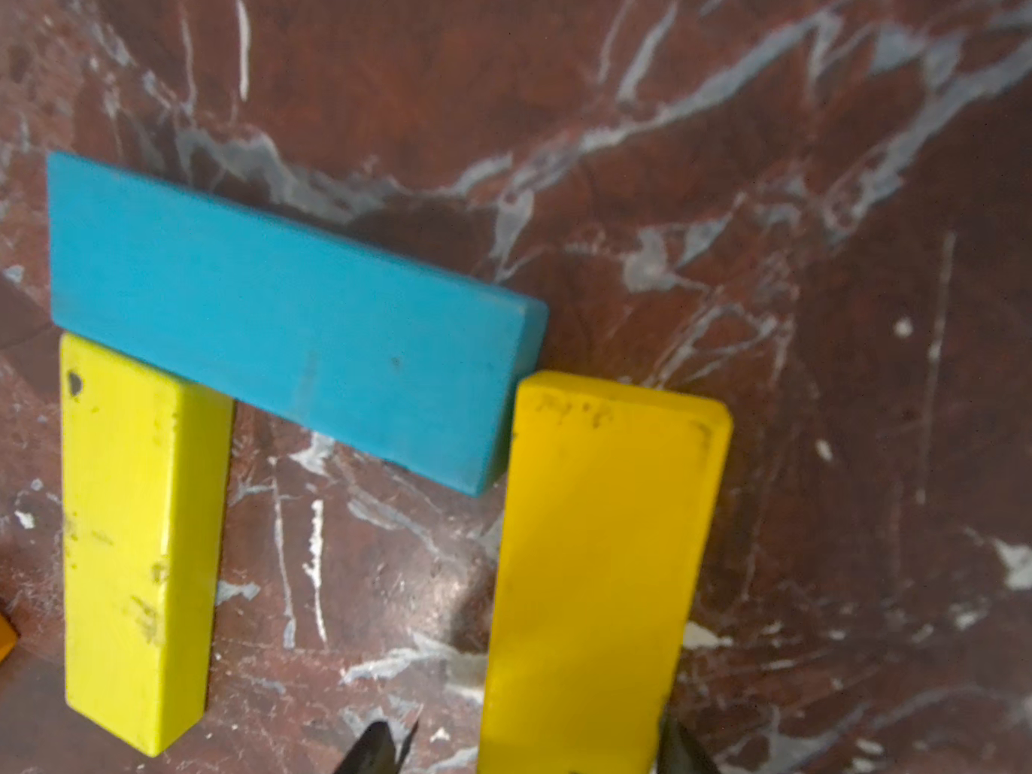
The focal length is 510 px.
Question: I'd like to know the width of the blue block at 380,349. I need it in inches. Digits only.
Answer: 1.2

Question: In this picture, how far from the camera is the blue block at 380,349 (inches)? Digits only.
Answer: 3.1

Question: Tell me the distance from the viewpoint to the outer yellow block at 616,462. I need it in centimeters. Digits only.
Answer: 7.2

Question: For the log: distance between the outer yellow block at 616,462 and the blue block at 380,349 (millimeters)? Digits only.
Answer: 39

